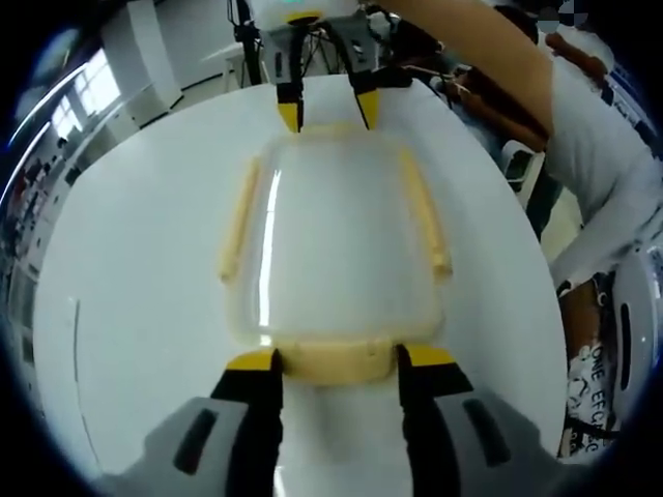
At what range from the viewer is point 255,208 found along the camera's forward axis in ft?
0.562

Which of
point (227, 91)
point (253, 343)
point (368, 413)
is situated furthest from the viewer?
point (227, 91)

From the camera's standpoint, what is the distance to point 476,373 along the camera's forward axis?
10.5 centimetres

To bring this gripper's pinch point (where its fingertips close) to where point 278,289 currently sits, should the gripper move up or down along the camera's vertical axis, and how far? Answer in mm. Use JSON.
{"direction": "up", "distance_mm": 23}

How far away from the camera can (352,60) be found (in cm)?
14.3

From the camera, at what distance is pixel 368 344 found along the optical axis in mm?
104

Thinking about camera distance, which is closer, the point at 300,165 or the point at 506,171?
the point at 300,165

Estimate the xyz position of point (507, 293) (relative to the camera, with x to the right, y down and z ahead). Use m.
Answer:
(0.133, 0.036, 0.130)

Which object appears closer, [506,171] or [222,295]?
[222,295]

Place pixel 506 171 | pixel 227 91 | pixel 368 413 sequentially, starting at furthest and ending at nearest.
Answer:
pixel 227 91
pixel 506 171
pixel 368 413

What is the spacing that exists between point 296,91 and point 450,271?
0.210 m

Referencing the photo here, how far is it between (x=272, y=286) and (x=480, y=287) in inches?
5.83

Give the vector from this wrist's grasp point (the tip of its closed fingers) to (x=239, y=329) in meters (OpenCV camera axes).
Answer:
(-0.061, 0.003, 0.001)

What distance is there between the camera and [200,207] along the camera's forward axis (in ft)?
0.578

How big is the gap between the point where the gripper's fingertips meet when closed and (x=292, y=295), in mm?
34

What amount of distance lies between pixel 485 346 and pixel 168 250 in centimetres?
26.8

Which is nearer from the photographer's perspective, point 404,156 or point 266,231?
point 266,231

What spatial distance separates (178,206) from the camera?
18.0 cm

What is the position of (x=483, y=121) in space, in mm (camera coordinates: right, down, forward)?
(527, -453, 556)

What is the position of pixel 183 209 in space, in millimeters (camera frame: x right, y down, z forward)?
(-153, -38, 177)

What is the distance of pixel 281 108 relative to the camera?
0.600 feet

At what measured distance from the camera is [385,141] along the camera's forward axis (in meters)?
0.212

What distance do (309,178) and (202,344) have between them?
0.523 feet

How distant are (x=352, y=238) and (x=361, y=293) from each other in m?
0.041

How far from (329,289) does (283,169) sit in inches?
4.86

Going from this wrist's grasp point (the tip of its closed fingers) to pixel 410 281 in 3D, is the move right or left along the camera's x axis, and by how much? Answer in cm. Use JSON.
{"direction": "right", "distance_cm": 5.2}

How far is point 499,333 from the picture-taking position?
11.6 cm
